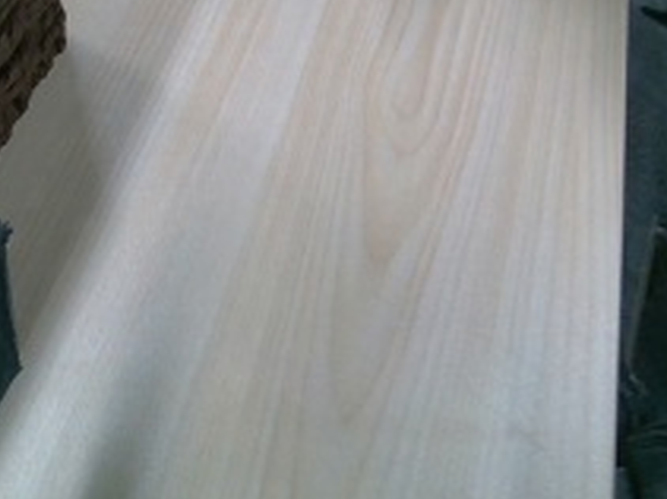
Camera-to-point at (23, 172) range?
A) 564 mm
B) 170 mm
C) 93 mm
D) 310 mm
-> B)
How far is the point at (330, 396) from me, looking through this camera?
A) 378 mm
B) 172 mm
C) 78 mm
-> B)
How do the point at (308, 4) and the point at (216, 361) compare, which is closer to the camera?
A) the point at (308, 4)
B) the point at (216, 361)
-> B)
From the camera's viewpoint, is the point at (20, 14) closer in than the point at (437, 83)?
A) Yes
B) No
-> A)
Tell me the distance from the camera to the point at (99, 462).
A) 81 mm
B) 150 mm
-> B)
